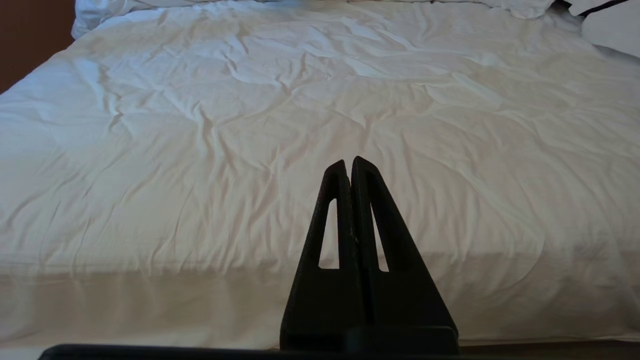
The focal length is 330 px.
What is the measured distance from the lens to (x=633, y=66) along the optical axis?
0.74 m

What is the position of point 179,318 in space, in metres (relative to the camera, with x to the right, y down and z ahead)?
(-0.219, 0.212, 0.509)

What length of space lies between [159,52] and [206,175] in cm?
55.7

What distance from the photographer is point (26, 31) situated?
1.69m

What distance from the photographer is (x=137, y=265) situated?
44.2cm

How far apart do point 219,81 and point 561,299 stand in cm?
76.2

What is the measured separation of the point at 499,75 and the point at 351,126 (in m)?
0.40

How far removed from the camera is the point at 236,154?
54.6 centimetres

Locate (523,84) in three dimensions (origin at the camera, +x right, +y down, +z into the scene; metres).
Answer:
(0.443, -0.215, 0.688)

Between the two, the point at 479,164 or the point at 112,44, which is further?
the point at 112,44

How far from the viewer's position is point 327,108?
0.65 m

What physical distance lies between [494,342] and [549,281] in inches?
6.85

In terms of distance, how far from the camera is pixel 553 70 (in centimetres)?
73.7

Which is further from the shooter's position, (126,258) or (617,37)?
(617,37)

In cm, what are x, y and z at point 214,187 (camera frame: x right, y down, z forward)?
(-15.8, 0.4, 49.4)

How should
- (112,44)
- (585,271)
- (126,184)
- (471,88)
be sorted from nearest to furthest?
(585,271)
(126,184)
(471,88)
(112,44)

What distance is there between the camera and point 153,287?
0.46 meters

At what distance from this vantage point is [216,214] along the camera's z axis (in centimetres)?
46.5

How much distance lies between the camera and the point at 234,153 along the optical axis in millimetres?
548

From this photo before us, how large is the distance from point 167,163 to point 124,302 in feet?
0.73

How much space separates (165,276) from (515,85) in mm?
765

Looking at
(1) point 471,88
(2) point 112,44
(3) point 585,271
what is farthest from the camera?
(2) point 112,44

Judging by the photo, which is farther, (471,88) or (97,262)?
(471,88)
